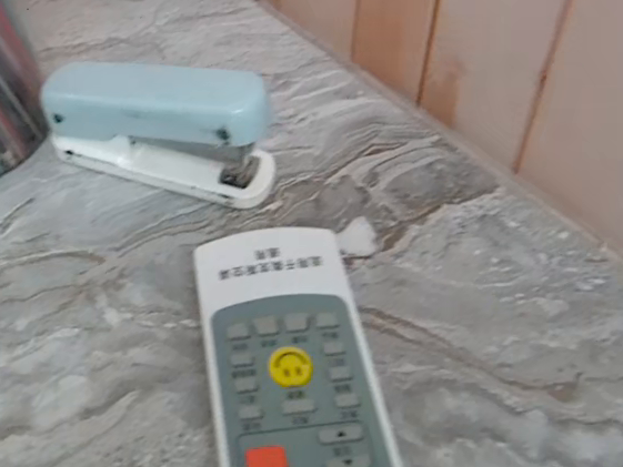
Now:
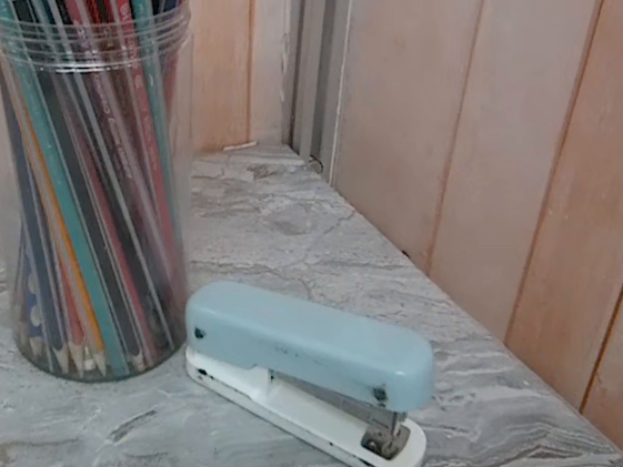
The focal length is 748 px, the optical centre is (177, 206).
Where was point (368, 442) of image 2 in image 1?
[224, 177]
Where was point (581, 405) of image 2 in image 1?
[417, 99]
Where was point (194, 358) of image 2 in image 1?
[60, 142]
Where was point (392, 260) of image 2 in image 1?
[237, 4]
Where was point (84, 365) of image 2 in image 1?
out of view
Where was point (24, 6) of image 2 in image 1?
out of view
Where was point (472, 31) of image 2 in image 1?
out of view
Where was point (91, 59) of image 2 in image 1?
out of view
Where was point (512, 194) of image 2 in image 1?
out of view
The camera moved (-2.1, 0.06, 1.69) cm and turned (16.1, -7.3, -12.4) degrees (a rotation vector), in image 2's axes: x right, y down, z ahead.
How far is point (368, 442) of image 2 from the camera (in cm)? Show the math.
Match in image 1: (224, 177)
Lens distortion: small, but non-square pixels can throw off triangulation
Depth ≈ 28.8 cm
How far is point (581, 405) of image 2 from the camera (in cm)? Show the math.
Match in image 1: (417, 99)
Lens distortion: small, but non-square pixels can throw off triangulation
Depth ≈ 38.2 cm
